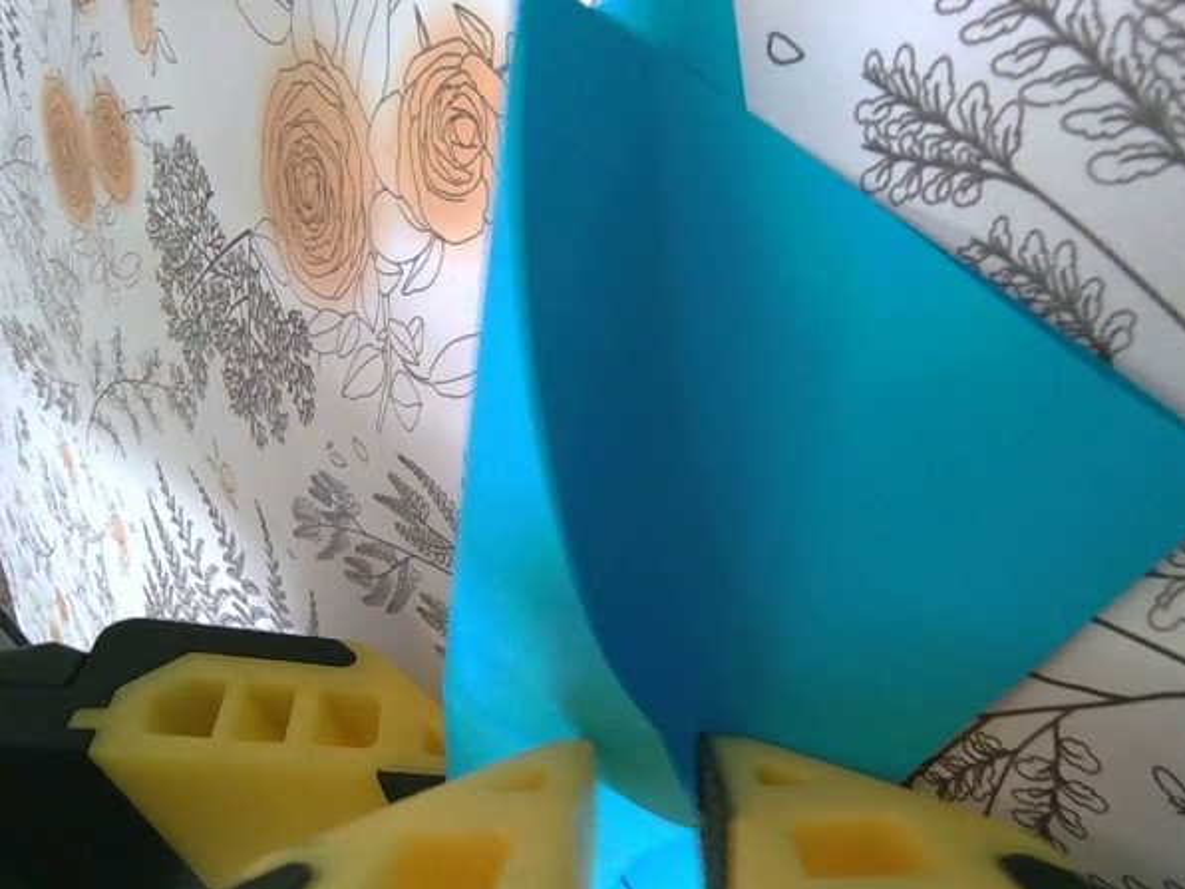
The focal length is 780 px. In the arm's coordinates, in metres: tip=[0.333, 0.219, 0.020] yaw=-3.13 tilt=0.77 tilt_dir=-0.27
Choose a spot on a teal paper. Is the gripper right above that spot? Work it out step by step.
Teal paper: at (794, 458)
Going straight down, the gripper lands at: (652, 772)
Error right in the picture ≈ 0.016 m
Error up in the picture ≈ 0.040 m
Picture right, in the arm's axes = (cos(yaw), sin(yaw)) = (cos(-3.13), sin(-3.13)) = (-1.000, -0.012)
Picture up, in the arm's axes = (-sin(yaw), cos(yaw)) = (0.012, -1.000)
Move = error right × picture right + error up × picture up = 0.016 × (-1.000, -0.012) + 0.040 × (0.012, -1.000) = (-0.016, -0.040) m
Target = tip + move = (0.333, 0.219) + (-0.016, -0.040) = (0.317, 0.179) m
Length of the move = √((-0.016)² + (-0.040)²) = 0.043 m
Lined up (within 0.02 m)? 0.043 ≥ 0.02, so no
